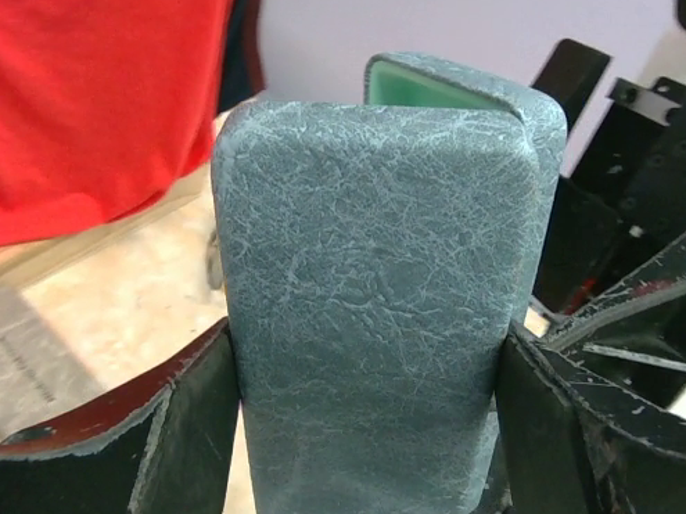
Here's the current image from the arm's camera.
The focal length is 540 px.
Depth-wise, of the point at 33,173 and the point at 477,471, the nearer is the point at 477,471.
Straight-line distance, the point at 477,471 to the point at 620,337: 2.4 inches.
Between the point at 620,337 and the point at 579,196, the more distant from the lens is the point at 579,196.
Of the point at 408,359 and the point at 412,122, the one with the larger depth is the point at 408,359.
